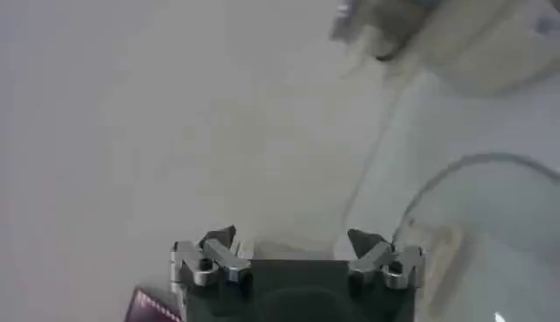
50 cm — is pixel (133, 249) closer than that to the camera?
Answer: no
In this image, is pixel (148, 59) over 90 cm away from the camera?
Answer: no
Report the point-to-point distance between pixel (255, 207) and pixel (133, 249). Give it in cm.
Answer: 34.7 cm
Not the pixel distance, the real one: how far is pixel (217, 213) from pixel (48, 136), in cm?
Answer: 45.3 cm
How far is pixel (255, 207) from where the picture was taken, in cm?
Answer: 73.1 cm
